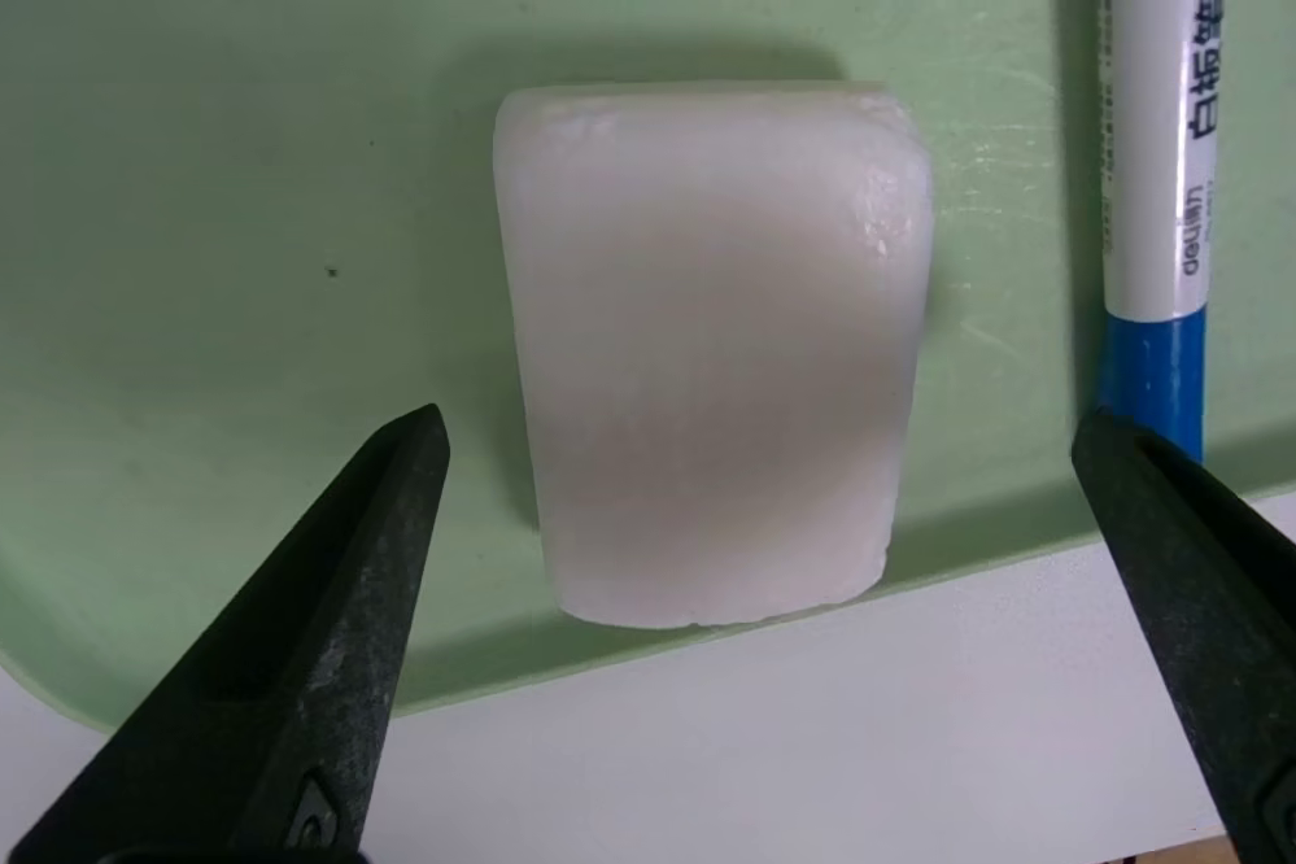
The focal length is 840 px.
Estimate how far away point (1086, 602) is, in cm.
18.9
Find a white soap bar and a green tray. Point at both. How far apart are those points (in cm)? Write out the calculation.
White soap bar: pixel (718, 205), depth ~ 11.0 cm
Green tray: pixel (187, 283), depth ~ 13.6 cm
Offset in the image plane ~ 8.6 cm
Depth offset = 13.6 - 11.0 = 2.6 cm
Distance = sqrt(offset in the image plane**2 + depth offset**2) = sqrt(8.6**2 + 2.6**2) = 9.0 cm
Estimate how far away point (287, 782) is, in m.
0.071
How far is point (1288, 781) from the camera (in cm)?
7.7
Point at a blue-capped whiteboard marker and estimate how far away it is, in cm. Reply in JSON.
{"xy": [1144, 92], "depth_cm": 11.9}
